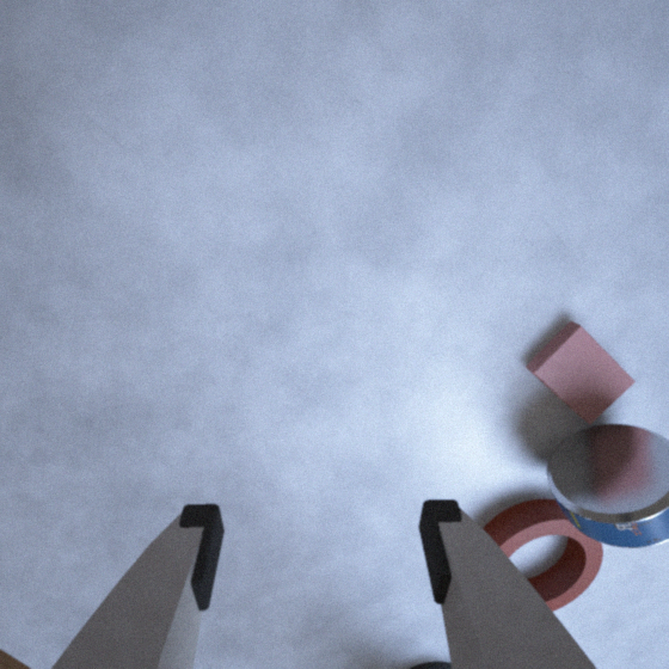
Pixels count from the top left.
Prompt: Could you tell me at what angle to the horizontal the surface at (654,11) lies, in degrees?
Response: 0

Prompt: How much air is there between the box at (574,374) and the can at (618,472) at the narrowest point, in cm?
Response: 0.7

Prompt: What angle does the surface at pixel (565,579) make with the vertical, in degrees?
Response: 0

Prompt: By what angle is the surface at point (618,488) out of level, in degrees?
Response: 90

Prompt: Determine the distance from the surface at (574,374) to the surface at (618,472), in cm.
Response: 7.1

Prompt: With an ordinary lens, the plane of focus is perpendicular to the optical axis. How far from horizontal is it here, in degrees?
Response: 21

